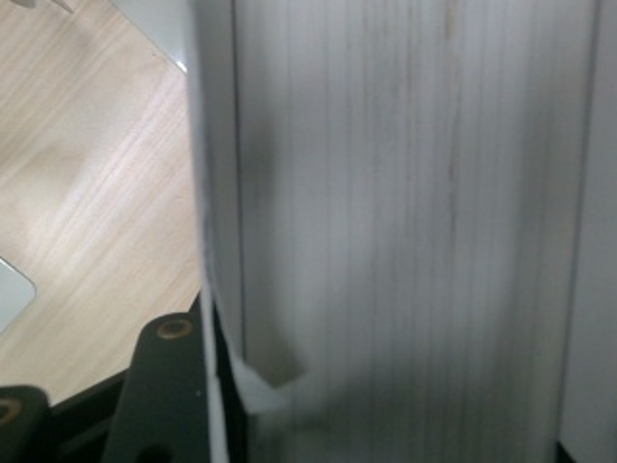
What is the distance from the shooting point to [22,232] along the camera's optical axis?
0.883 ft

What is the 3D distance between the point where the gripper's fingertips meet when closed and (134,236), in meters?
0.206

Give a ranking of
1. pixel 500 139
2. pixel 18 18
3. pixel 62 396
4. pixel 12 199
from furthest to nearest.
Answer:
pixel 62 396 → pixel 12 199 → pixel 18 18 → pixel 500 139

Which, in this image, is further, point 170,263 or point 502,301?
point 170,263

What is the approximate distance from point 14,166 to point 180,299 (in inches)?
5.23

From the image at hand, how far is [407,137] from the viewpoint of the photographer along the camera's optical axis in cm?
5.5

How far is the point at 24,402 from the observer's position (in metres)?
0.060

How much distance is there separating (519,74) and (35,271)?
1.007 ft

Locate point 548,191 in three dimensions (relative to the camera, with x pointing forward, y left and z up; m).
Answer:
(0.056, -0.032, 0.005)

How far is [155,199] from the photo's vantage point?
0.895 ft

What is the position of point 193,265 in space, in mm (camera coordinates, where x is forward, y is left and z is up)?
(284, 78, -23)

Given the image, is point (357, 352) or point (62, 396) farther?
point (62, 396)

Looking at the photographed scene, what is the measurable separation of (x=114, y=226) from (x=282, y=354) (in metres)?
0.248

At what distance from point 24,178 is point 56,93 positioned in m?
0.058

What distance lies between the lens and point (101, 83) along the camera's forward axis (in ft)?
0.836

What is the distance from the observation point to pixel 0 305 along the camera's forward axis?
0.276 metres

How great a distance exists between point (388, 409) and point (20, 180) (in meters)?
0.285

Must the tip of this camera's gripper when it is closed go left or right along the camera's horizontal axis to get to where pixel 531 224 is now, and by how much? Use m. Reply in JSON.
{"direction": "right", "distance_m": 0.020}

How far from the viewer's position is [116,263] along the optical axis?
0.916 ft

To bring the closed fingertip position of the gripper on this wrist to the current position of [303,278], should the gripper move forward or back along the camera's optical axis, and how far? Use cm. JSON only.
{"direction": "back", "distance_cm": 5.5}

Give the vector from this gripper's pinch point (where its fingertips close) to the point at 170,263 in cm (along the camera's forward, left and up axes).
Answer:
(16.9, 10.3, -1.4)

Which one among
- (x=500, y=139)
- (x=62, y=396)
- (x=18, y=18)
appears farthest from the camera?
(x=62, y=396)

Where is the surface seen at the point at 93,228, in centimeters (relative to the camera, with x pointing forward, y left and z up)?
(27.3, 14.1, 0.2)

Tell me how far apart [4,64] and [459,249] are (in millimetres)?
296

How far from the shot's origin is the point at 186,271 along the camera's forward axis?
0.934 feet

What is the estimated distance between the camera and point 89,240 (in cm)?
27.4

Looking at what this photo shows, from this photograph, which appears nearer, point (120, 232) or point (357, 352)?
point (357, 352)
